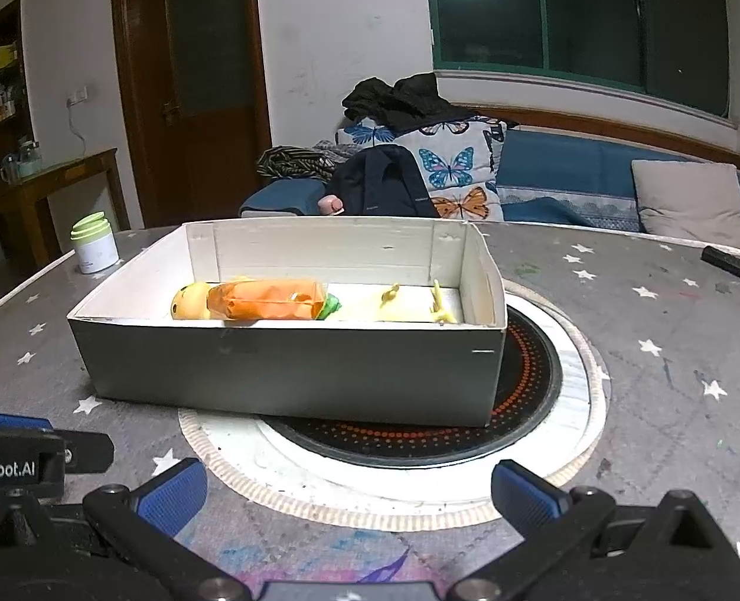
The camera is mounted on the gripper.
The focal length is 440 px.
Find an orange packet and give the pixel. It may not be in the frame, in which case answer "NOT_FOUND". 266,300
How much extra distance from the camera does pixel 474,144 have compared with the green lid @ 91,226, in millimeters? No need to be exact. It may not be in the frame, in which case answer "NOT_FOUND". 1061
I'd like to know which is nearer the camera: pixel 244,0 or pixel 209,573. pixel 209,573
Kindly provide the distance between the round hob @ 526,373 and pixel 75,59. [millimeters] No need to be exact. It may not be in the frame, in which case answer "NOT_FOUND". 2840
